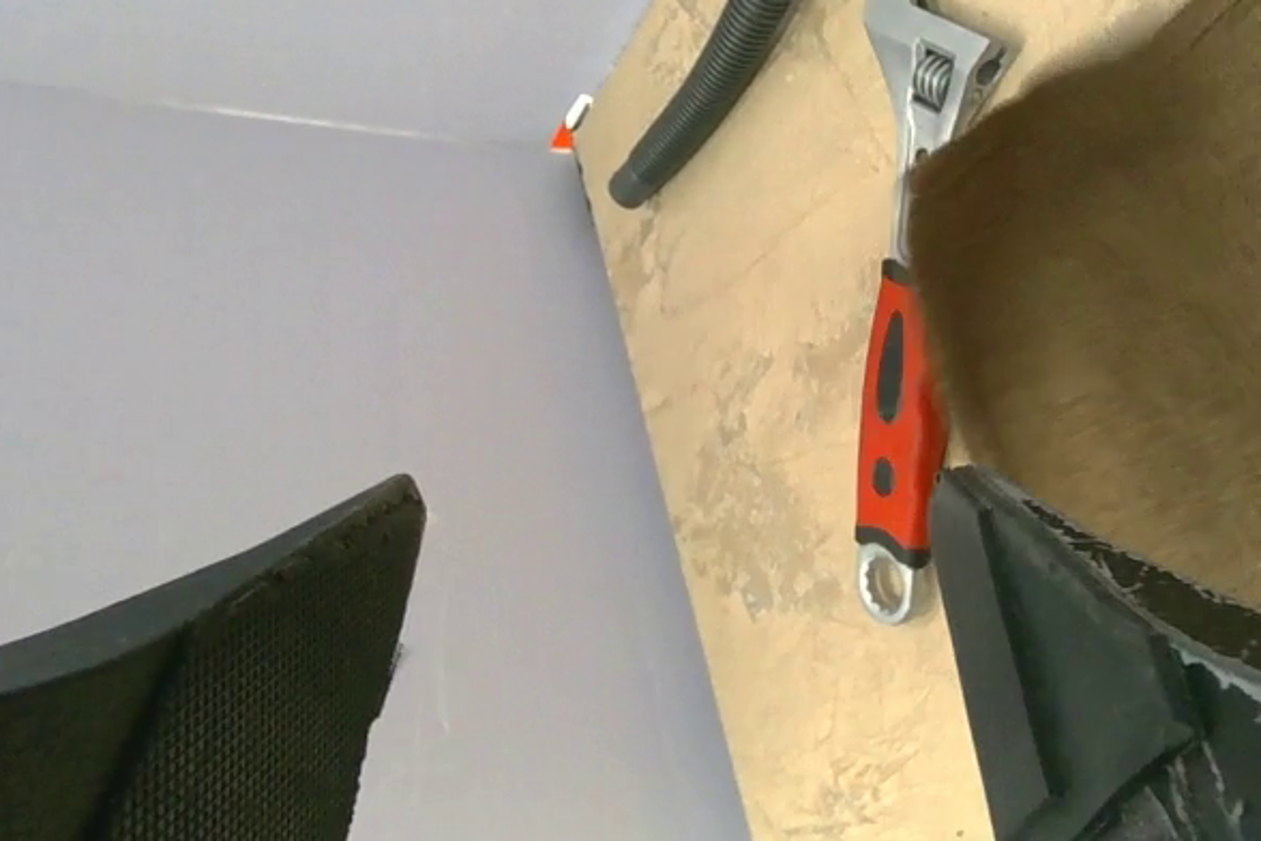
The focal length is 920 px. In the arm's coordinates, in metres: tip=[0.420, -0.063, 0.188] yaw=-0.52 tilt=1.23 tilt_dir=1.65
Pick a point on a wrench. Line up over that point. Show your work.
Wrench: pixel (899, 415)
Going straight down, the gripper lands at: (1253, 453)
Offset right in the picture ≈ -0.116 m
Offset up in the picture ≈ 0.008 m
Picture right, in the arm's axes = (cos(yaw), sin(yaw)) = (cos(-0.52), sin(-0.52)) = (0.868, -0.497)
Picture up, in the arm's axes = (-sin(yaw), cos(yaw)) = (0.497, 0.868)
Move = offset right · picture right + offset up · picture up = -0.116 · (0.868, -0.497) + 0.008 · (0.497, 0.868) = (-0.097, 0.065) m
New position = tip + move = (0.420, -0.063) + (-0.097, 0.065) = (0.323, 0.002) m
Distance to move = √((-0.097)² + 0.065²) = 0.117 m
Lined up to begin with (within 0.02 m)? 0.117 ≥ 0.02, so no
